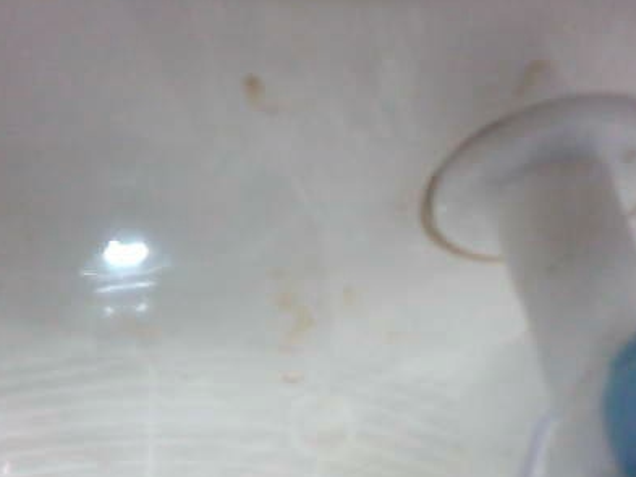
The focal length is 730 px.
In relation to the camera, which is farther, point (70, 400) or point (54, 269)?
point (70, 400)

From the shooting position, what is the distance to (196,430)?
0.17m

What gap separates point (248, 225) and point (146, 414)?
7.4cm

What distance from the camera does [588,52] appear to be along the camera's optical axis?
8.5 centimetres

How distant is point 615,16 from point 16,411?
0.428 feet

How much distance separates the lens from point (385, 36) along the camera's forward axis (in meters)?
0.08

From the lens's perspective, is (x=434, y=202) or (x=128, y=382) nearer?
(x=434, y=202)

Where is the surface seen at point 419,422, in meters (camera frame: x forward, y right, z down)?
(0.178, 0.025, 0.045)

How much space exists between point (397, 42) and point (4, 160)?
0.156 ft

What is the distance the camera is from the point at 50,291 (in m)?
0.11

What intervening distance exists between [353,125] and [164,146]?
0.02 metres

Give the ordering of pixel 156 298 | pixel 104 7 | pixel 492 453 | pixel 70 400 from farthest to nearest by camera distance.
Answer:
1. pixel 492 453
2. pixel 70 400
3. pixel 156 298
4. pixel 104 7

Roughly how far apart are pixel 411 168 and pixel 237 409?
0.09m

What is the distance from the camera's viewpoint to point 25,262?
106 millimetres

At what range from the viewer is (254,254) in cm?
11.3

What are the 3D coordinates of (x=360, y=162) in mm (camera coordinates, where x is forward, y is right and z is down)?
(96, 5, -10)

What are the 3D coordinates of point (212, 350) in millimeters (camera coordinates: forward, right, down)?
(137, -20, 21)

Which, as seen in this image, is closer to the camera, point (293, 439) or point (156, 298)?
point (156, 298)

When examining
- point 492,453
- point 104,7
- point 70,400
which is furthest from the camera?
point 492,453

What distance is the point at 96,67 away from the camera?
78 millimetres

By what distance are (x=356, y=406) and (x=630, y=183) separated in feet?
0.28

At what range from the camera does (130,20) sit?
0.242ft

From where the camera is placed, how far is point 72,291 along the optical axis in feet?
0.38
